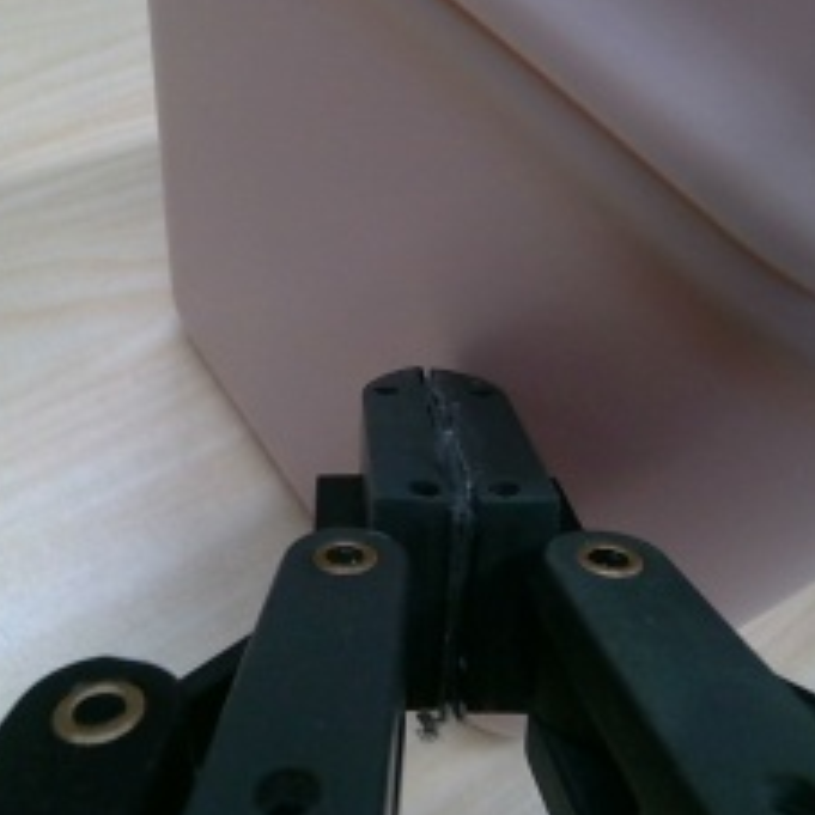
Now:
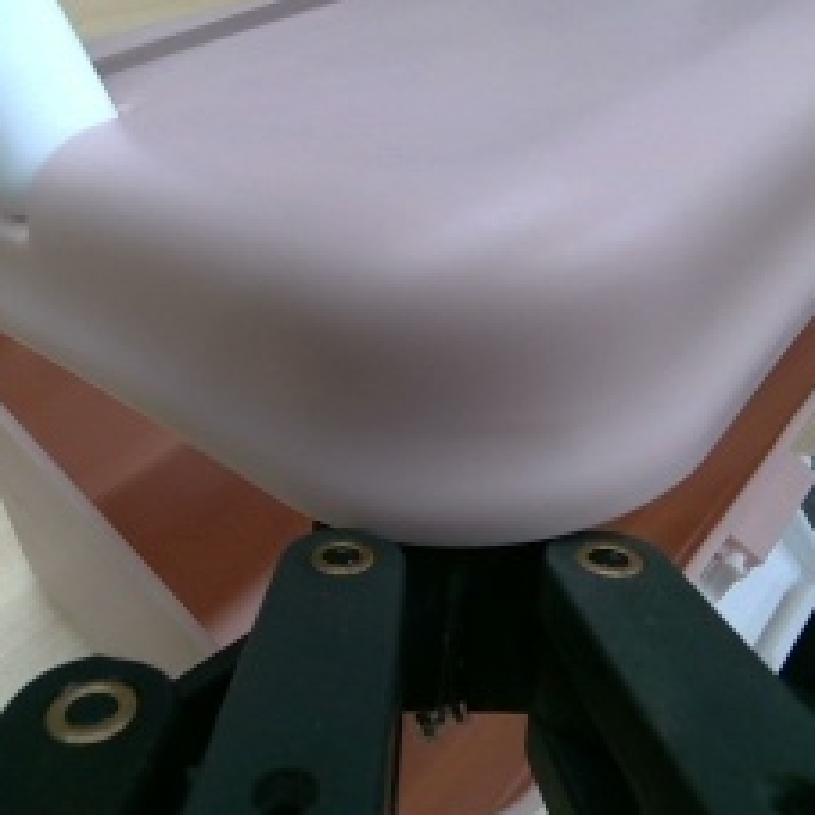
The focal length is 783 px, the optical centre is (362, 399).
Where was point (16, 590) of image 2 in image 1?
[248, 516]
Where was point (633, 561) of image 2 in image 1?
on the gripper
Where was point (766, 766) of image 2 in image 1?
on the gripper
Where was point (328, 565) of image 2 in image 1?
on the gripper
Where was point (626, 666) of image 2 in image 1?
on the gripper
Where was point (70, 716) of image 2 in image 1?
on the gripper
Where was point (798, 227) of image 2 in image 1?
out of view
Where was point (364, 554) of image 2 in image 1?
on the gripper
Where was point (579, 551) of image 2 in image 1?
on the gripper
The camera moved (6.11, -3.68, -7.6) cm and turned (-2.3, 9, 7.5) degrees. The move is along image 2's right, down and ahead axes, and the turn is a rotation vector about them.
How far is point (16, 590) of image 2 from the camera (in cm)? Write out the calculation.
Match in image 1: (248, 516)
Lens distortion: small
With the camera's turn undone = (248, 516) rotated by (2.3, -9, -7.5) degrees = (135, 510)
Parallax in x = 135 − 16 = 119 px
Pixels from centre = 135 − 362 = -227 px
Depth = (focal length × move right − pixels from centre × move ahead) ÷ parallax = (783 × 6.11 − (-227) × (-7.6)) ÷ 119 = (4784.13 − 1725.2) ÷ 119 = 3058.93 ÷ 119 = 25.7 cm
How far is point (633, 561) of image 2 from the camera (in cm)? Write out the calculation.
Match in image 1: it moves with the camera, so can't triangulate
Depth by eye ≈ 7.4 cm
